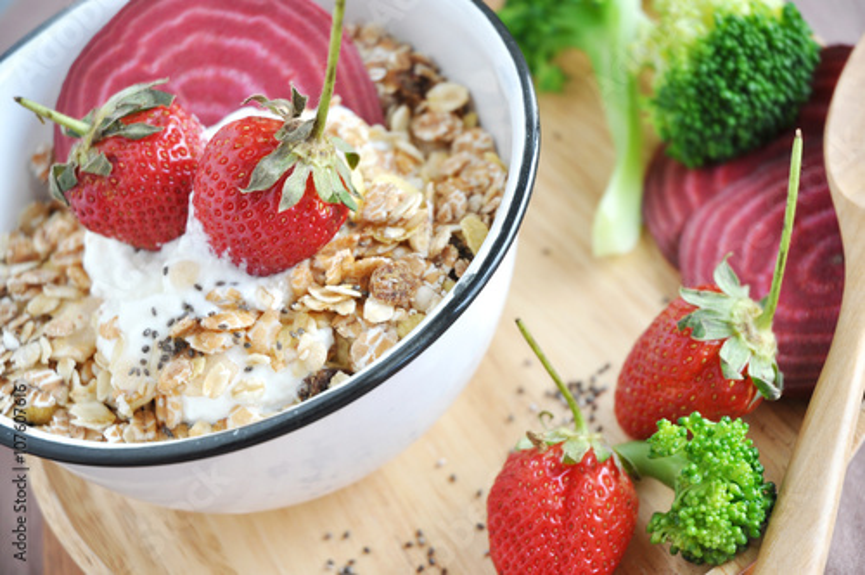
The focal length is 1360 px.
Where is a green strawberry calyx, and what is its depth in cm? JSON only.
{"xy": [744, 310], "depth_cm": 26.6}
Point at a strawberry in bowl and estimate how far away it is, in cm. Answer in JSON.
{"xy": [128, 165], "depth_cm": 25.2}
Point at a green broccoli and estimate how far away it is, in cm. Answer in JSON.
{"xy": [704, 487], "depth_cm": 25.3}
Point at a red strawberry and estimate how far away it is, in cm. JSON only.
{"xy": [708, 347], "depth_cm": 26.4}
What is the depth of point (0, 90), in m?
0.284
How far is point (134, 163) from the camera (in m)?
0.252
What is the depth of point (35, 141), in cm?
29.6
